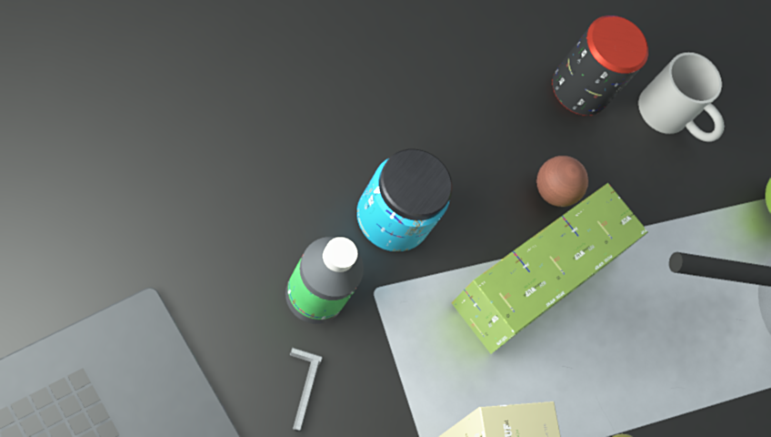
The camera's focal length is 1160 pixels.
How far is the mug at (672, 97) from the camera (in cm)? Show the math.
True size ≈ 9.3 cm
Edges: (640, 97), (716, 97)
Apparent size = 716 − 640 = 76 px
Depth = focal length × true size / apparent size = 1160 × 9.3 / 76 = 141.9 cm
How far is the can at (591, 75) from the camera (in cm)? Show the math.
True size ≈ 12.3 cm
Edges: (566, 106), (634, 24)
Apparent size = √((634 − 566)² + (106 − 24)²) = 107 px
Depth = focal length × true size / apparent size = 1160 × 12.3 / 107 = 133.3 cm
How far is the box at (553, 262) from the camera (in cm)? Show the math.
True size ≈ 21.6 cm
Edges: (470, 326), (627, 206)
Apparent size = √((627 − 470)² + (326 − 206)²) = 198 px
Depth = focal length × true size / apparent size = 1160 × 21.6 / 198 = 126.5 cm
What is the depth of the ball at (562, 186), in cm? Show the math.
True size ≈ 5.5 cm
Edges: (562, 156), (562, 206)
Apparent size = 206 − 156 = 50 px
Depth = focal length × true size / apparent size = 1160 × 5.5 / 50 = 127.6 cm
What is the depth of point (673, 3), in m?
1.484
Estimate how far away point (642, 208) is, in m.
1.351
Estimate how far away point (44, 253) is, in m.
1.148
